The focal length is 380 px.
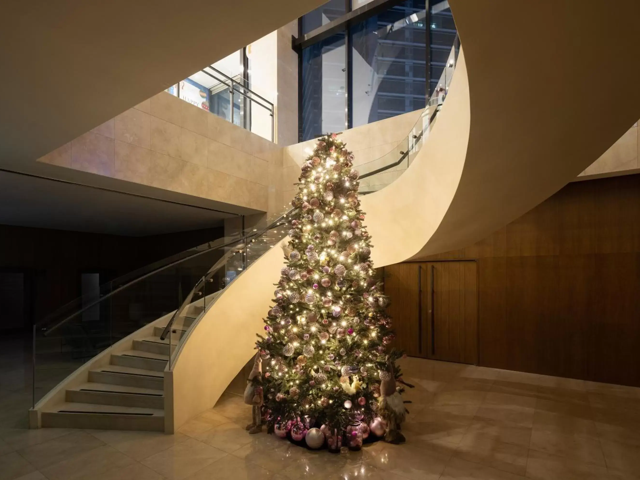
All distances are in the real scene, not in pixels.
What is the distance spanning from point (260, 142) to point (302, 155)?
1.12m

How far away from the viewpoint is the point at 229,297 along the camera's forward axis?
539 centimetres

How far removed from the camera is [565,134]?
9.29 ft

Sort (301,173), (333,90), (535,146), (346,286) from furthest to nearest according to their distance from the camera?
(333,90), (301,173), (346,286), (535,146)

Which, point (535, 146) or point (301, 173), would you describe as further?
point (301, 173)

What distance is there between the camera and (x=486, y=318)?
7680 millimetres

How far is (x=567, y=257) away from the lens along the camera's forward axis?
697 centimetres

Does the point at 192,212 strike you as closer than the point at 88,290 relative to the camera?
Yes

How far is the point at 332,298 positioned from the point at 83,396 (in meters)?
3.62

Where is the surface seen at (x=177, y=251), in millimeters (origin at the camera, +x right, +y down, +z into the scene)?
(-4630, 367, 12162)

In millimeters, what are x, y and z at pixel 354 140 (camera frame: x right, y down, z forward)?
(804, -2377, 9030)

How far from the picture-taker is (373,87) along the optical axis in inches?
386

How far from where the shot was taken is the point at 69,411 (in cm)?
467

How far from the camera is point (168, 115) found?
6.67 meters

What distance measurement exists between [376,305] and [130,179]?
440cm

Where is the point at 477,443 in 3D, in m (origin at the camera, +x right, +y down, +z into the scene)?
(1.73, 2.24, 4.20)

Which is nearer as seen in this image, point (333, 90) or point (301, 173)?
point (301, 173)

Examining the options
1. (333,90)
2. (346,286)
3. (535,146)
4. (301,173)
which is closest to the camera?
(535,146)

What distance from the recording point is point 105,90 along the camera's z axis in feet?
10.1

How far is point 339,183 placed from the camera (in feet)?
15.2

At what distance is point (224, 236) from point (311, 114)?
166 inches

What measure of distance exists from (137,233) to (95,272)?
72.1 inches

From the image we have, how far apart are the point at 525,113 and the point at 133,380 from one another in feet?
17.9
